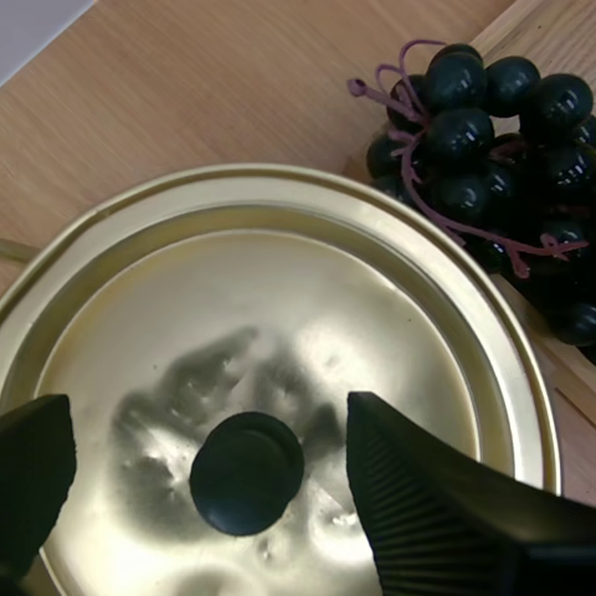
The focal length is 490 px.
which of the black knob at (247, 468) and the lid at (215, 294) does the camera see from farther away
lid

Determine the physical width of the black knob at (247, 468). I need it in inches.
0.9

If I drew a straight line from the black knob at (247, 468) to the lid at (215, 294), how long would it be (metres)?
0.054

